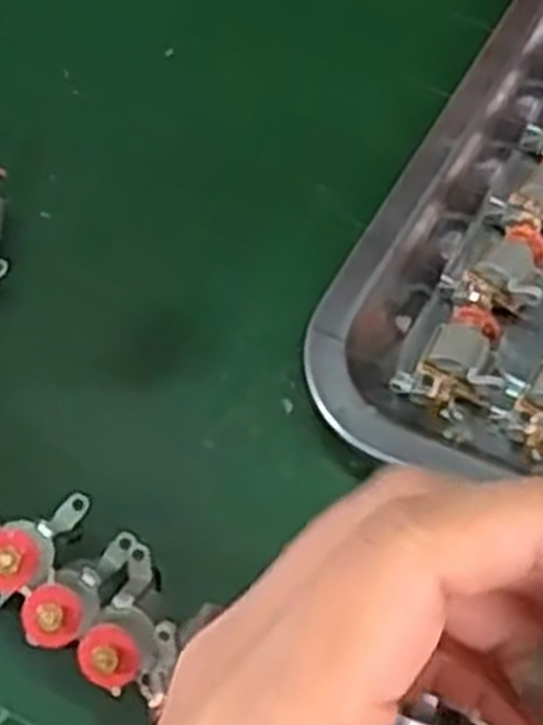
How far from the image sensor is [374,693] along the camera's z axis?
16.3 cm

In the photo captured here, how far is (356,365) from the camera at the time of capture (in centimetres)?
31.5

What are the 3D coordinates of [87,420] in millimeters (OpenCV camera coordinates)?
(-54, 17, 325)

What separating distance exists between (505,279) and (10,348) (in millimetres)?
154

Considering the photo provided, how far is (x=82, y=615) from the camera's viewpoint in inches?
10.20

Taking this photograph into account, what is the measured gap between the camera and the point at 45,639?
0.260 m

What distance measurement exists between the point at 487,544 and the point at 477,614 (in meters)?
0.037

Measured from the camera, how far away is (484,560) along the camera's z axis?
0.164 m

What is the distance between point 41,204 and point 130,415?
0.100m

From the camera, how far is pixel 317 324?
318mm

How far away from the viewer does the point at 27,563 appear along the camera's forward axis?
263mm

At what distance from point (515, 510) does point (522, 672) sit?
0.045 metres

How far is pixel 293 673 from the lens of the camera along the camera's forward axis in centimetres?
16.3

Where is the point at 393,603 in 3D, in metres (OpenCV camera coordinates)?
(0.018, 0.035, 0.163)

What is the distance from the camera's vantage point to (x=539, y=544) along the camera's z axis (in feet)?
0.543

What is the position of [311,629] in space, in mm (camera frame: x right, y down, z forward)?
(6, 39, 165)

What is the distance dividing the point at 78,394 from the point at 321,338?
7.7 cm
